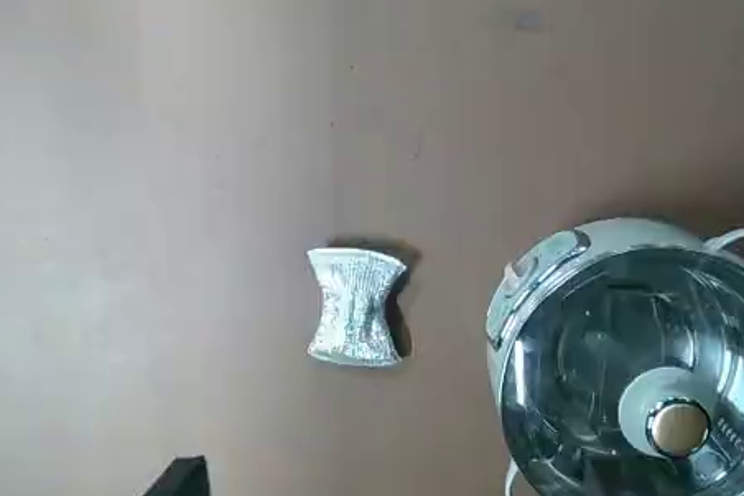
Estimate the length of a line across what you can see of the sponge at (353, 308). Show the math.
Real size ≈ 11.8 cm
Opposite edges: (350, 365), (358, 248)
Apparent size = √((358 − 350)² + (365 − 248)²) = 117 px
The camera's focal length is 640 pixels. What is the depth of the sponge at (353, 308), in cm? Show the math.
Distance from the camera = focal length × real size / apparent size = 640 × 11.8 / 117 = 64.5 cm
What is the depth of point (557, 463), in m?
0.542
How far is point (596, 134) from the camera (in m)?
0.592
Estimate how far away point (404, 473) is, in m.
0.657
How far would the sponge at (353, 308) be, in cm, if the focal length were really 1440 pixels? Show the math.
Distance from the camera = focal length × real size / apparent size = 1440 × 11.8 / 117 = 145.2 cm
